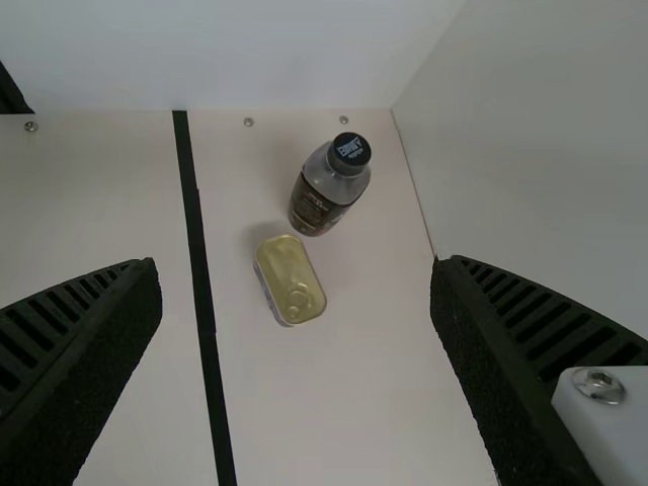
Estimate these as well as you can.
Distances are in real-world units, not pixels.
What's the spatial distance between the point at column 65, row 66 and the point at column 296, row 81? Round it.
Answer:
About 26 cm.
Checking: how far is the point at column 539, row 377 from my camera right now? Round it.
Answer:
Close to 7 cm.
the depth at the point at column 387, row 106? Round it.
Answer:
Its depth is about 62 cm.
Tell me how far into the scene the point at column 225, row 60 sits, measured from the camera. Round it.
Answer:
Close to 46 cm.
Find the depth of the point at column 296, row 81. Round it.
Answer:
Roughly 52 cm.
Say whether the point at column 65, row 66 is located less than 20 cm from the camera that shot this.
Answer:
No
